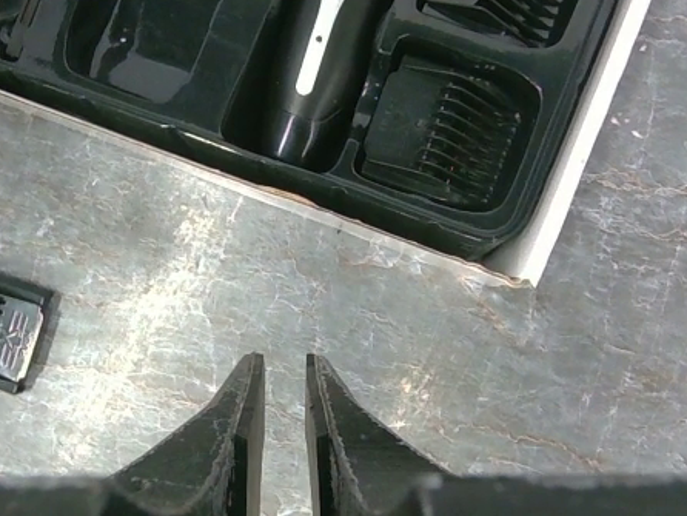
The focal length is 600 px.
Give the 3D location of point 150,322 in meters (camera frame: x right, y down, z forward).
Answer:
(-0.089, 0.030, 0.269)

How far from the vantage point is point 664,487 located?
36 mm

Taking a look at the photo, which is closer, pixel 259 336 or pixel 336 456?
pixel 336 456

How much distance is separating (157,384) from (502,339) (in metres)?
0.155

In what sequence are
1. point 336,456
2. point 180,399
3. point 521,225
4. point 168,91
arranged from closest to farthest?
point 336,456 < point 521,225 < point 168,91 < point 180,399

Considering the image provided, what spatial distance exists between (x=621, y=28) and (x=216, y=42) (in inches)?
5.47

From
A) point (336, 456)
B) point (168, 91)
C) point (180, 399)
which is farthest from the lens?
point (180, 399)

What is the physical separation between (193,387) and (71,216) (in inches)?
3.85

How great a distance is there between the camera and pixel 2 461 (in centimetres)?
26.7

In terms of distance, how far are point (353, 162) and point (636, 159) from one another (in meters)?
0.132

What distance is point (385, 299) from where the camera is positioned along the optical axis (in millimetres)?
267

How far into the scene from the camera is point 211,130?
0.719ft

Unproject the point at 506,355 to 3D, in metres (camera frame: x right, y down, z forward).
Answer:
(0.070, 0.042, 0.265)

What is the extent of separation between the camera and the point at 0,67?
0.219 meters

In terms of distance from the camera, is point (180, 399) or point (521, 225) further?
point (180, 399)

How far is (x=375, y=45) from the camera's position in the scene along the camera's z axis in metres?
0.223

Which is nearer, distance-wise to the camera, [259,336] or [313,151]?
[313,151]

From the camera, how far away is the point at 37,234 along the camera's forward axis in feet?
0.893

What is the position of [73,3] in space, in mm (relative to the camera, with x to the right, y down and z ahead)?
(-103, -97, 224)

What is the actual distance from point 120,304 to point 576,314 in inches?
7.96

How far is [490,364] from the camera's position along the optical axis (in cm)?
26.5

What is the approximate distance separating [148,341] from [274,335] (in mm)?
59

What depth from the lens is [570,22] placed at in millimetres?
217
